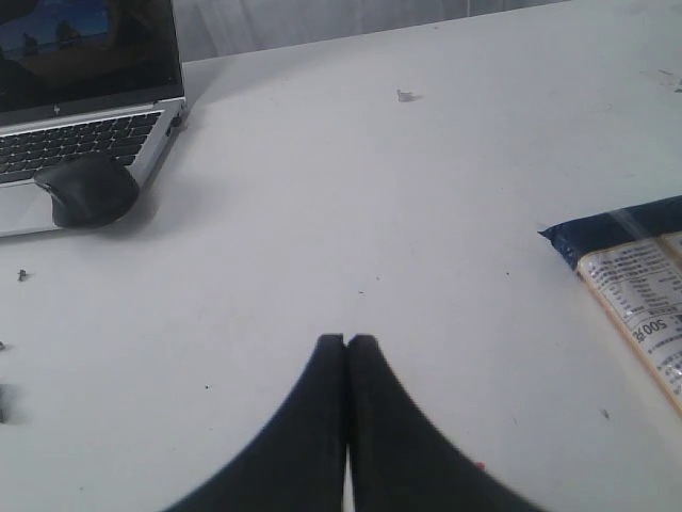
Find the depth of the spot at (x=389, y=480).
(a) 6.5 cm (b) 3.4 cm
a
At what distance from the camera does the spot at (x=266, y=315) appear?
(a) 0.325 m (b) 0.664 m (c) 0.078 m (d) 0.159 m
a
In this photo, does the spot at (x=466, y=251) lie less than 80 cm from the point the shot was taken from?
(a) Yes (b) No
a
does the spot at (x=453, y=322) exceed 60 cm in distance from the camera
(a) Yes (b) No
b
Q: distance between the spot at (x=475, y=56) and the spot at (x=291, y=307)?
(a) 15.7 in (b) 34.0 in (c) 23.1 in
a
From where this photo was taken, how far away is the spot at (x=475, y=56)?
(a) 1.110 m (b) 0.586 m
b
